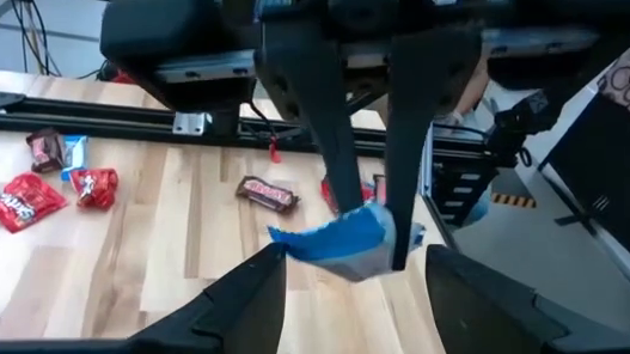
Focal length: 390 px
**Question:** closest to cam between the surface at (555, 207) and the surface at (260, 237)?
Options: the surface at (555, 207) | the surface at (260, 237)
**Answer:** the surface at (260, 237)

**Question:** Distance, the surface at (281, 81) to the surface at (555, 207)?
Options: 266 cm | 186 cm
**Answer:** 266 cm

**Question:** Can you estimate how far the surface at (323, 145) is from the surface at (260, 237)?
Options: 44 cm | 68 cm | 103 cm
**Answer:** 44 cm

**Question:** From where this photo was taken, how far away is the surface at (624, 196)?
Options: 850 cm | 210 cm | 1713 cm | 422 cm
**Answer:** 210 cm

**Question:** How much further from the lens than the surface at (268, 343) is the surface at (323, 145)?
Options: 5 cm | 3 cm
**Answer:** 5 cm

